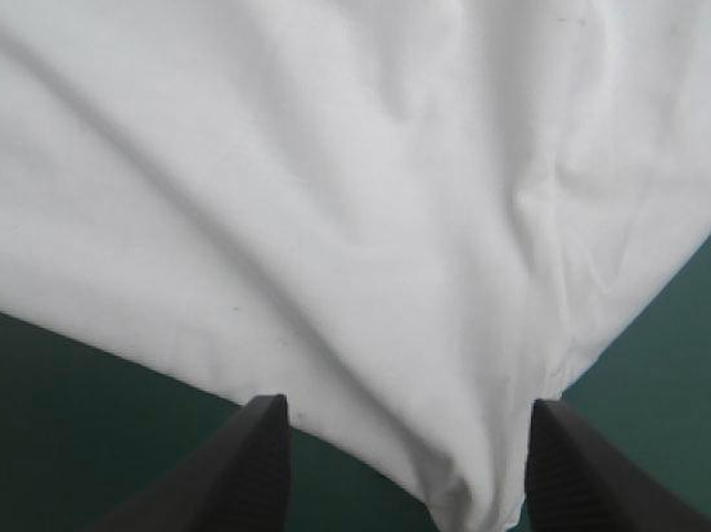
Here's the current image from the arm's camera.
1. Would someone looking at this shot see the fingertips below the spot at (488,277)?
yes
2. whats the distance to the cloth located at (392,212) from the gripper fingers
5 inches
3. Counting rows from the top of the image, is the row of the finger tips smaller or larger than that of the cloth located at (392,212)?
larger
